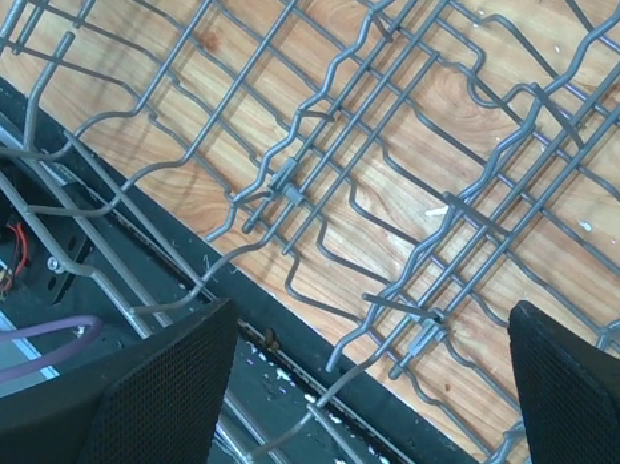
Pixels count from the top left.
The dish rack at (566, 104) lies ahead of the gripper tips, along the gripper axis, by 0.168 meters.
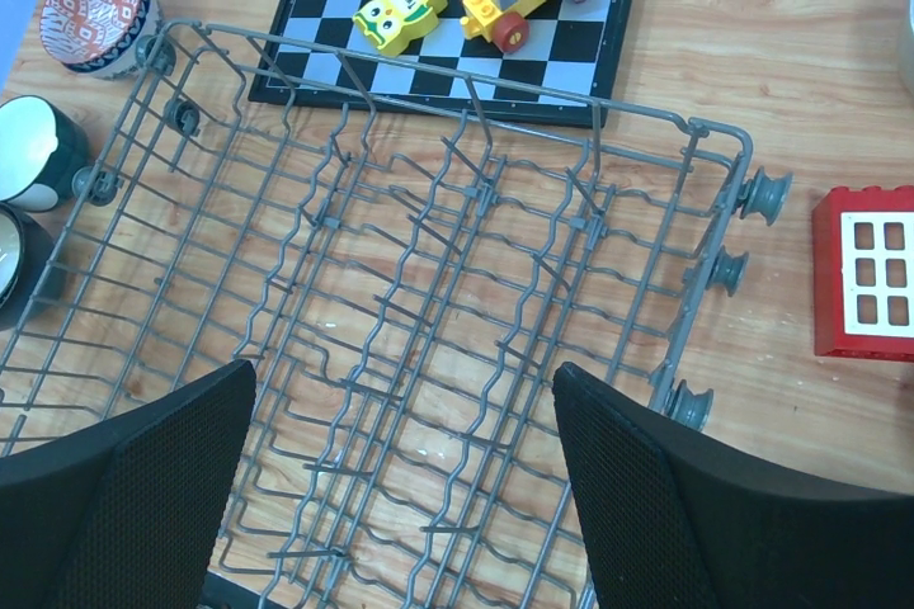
The dish rack at (390, 253) lies ahead of the gripper tips, along the gripper axis, by 0.232 meters.
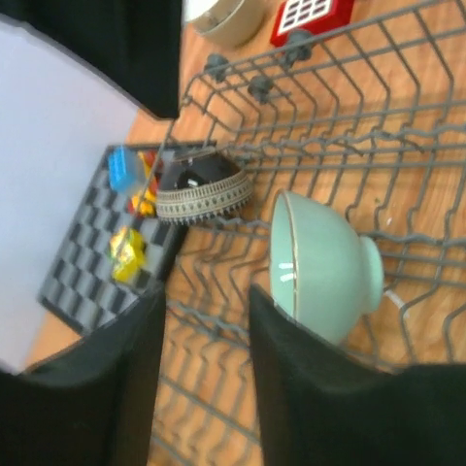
The pale mint bowl at (327, 264) lies ahead of the gripper tips, along the gripper axis, by 0.065 meters.
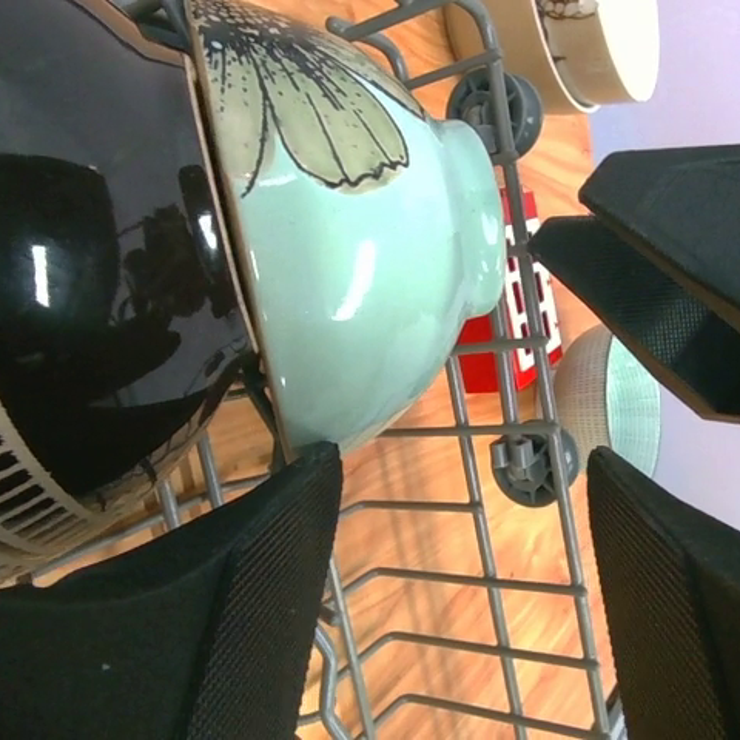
The glossy mint bowl at (358, 178) lies ahead of the gripper tips, along the gripper axis, by 0.028 meters.
